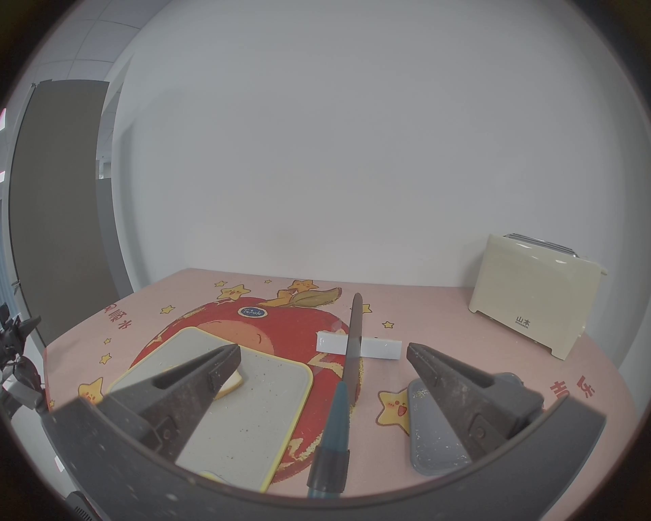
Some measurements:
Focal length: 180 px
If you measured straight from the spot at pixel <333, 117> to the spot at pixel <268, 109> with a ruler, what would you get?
Approximately 17.6 cm.
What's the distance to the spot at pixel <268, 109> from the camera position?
Approximately 34.9 cm.
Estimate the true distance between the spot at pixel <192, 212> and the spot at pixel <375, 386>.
Approximately 67.9 cm.
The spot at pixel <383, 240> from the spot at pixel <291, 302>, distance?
Approximately 24.8 cm.
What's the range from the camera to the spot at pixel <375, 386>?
Approximately 17.4 cm.
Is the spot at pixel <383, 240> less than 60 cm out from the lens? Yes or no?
Yes.
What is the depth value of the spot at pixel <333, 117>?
Approximately 33.1 cm.
